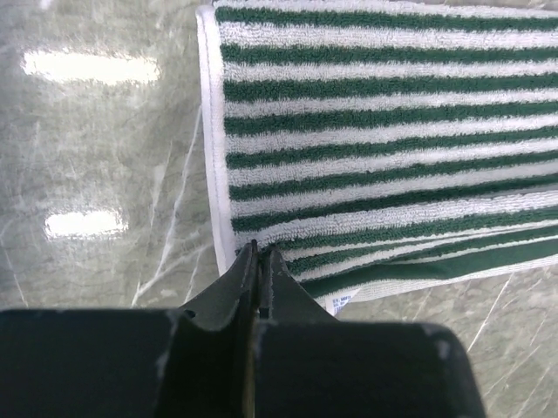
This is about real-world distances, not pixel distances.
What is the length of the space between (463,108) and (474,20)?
0.169 ft

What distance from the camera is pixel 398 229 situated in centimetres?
21.8

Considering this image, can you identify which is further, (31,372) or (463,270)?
(463,270)

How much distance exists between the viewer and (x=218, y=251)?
0.674ft

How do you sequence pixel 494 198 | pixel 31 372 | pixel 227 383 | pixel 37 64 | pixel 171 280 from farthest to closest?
pixel 494 198, pixel 171 280, pixel 37 64, pixel 227 383, pixel 31 372

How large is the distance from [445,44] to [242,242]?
0.17 meters

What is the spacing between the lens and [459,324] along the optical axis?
11.51 inches

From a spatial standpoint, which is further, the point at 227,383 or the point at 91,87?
the point at 91,87

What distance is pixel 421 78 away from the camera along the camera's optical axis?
20.4 centimetres

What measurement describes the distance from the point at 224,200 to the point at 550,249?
0.27m

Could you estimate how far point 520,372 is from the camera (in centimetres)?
34.1

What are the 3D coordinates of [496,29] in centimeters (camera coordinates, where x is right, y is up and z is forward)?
(13.6, 11.4, 21.1)

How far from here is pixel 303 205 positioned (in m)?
0.20

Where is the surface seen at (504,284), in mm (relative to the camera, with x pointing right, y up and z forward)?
(197, -64, 294)

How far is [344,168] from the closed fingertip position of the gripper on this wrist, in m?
0.09

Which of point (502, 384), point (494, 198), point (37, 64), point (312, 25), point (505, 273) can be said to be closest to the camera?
point (37, 64)

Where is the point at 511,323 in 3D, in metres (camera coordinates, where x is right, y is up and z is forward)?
(0.217, -0.104, 0.313)

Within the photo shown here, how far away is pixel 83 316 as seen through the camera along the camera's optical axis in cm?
3.4

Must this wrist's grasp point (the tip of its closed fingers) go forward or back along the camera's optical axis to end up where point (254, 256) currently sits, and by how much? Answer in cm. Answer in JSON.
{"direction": "back", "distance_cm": 2.2}

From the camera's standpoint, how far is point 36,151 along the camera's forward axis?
0.541 ft

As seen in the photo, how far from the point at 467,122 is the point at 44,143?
0.806 ft

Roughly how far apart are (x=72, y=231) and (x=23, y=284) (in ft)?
0.13

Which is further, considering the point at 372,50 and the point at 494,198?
the point at 494,198

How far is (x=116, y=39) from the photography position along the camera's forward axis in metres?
0.16

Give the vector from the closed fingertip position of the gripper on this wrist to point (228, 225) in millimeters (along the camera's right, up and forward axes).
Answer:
(-22, 10, 48)

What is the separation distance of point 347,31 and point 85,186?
163mm

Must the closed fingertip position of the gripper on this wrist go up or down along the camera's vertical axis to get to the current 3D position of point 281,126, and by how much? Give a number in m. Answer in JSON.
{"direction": "up", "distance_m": 0.065}
